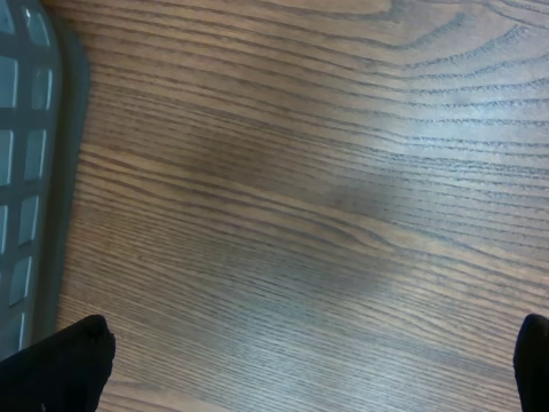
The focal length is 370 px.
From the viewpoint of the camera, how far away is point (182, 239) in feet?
0.816

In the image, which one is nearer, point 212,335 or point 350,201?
point 350,201

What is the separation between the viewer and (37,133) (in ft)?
0.642

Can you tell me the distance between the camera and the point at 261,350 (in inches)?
9.96

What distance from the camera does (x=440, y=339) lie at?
0.747 ft

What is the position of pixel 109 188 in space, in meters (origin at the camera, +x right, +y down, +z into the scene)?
(-0.109, -0.012, 0.252)

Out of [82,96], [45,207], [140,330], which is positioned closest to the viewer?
[45,207]

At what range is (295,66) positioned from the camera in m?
0.215

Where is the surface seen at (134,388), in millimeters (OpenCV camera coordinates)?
(-104, 135, 279)

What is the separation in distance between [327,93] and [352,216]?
2.93 inches

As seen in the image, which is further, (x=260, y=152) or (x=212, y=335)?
(x=212, y=335)

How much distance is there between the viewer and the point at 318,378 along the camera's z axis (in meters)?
0.249

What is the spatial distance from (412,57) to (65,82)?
0.199m

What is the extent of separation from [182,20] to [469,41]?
164 millimetres

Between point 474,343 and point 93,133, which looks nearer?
point 474,343

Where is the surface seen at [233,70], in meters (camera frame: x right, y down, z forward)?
(-0.024, -0.080, 0.222)

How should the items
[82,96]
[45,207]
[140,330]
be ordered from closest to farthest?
1. [45,207]
2. [82,96]
3. [140,330]

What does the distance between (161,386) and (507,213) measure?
0.260 m

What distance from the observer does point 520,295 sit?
21.4cm

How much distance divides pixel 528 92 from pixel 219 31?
0.583ft

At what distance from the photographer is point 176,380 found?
27.0 cm

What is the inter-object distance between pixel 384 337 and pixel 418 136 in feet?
0.417

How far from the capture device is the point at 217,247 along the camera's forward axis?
245mm
